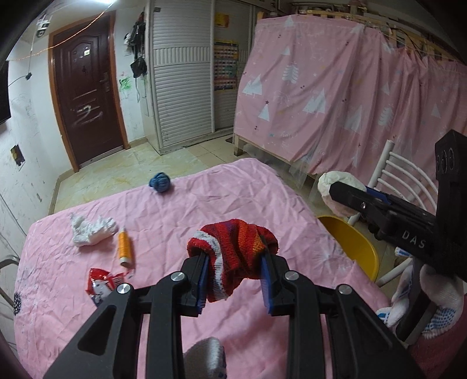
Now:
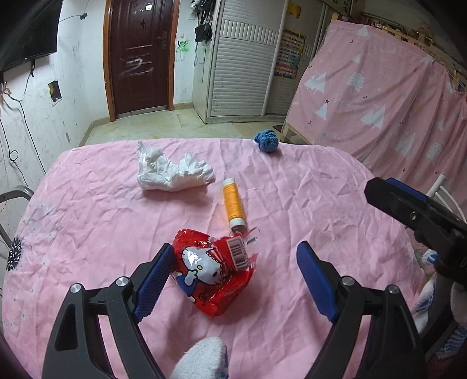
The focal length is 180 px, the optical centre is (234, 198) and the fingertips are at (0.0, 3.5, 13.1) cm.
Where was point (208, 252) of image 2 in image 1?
[106, 283]
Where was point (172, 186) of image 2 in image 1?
[90, 242]
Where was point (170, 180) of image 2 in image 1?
[88, 238]
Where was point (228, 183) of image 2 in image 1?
[120, 232]
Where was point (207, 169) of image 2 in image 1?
[112, 223]
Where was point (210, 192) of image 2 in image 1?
[115, 240]
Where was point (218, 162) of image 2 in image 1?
[122, 214]
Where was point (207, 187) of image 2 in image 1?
[113, 237]
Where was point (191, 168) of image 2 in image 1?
[100, 225]
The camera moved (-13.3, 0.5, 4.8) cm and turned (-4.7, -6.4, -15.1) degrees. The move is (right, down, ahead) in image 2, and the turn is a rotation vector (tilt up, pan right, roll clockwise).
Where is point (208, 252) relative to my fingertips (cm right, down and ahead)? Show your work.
In image 1: (106, 283)
Lens distortion: too large to triangulate
Depth by eye ~ 11.2 cm
Right of the camera ~ -1.7 cm
Down from the camera ~ 3.5 cm
From the fingertips = (right, down, depth) - fingertips = (-1.7, 3.5, 11.2) - (0.0, 3.5, 13.1) = (-1.7, 0.0, -1.9) cm
Between the fingers? yes
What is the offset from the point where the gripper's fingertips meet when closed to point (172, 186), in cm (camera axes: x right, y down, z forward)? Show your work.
In image 1: (90, 242)
Lens distortion: too large to triangulate
Depth by eye ~ 17.1 cm
Right of the camera ~ -6.2 cm
Down from the camera ~ -1.2 cm
From the fingertips = (right, down, depth) - fingertips = (-6.2, -1.2, 17.1) - (0.0, 3.5, 13.1) = (-6.2, -4.7, 4.0) cm
Between the fingers? no
